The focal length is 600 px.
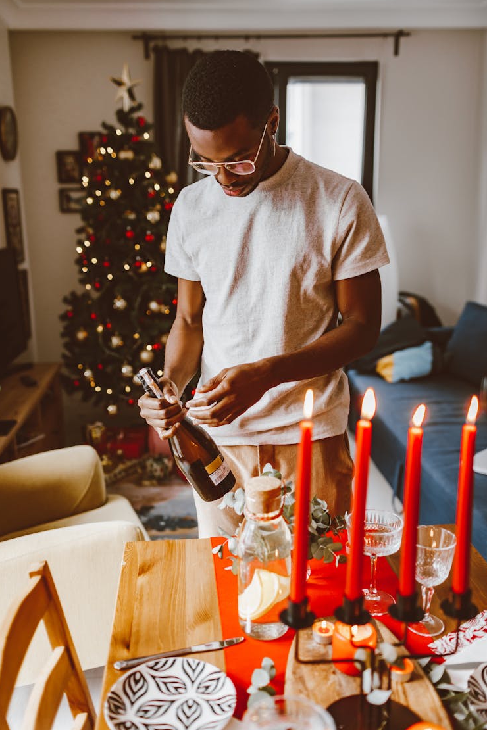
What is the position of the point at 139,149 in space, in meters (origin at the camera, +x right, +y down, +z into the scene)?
(-0.59, -1.22, 3.42)

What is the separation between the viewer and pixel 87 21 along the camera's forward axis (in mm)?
3802

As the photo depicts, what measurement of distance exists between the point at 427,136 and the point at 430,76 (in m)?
0.39

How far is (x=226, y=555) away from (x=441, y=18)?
13.5 ft

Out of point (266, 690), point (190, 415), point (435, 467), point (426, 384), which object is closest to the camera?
point (266, 690)

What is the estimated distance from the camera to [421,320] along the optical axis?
4270 mm

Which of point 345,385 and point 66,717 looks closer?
point 345,385

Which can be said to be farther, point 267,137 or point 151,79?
point 151,79

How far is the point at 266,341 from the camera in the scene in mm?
1314

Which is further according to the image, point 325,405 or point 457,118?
point 457,118

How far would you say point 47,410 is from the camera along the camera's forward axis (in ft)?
11.7

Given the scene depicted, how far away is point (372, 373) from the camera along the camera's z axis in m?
3.64

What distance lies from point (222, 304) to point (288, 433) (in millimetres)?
324

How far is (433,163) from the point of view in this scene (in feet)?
14.2

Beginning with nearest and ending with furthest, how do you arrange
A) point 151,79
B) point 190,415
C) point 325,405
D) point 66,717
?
point 190,415 < point 325,405 < point 66,717 < point 151,79

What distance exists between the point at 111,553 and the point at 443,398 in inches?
83.3

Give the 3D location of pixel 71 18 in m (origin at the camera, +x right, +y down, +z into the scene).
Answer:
(-1.08, -2.18, 3.78)

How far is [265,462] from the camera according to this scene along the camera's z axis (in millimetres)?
1389

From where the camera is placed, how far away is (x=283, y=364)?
1165mm

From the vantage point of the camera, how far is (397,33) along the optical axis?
13.2ft

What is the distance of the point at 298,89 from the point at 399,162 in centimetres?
157

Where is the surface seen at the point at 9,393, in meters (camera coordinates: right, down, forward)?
(-1.16, 0.14, 2.99)

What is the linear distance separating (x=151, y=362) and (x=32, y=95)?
2.04 meters
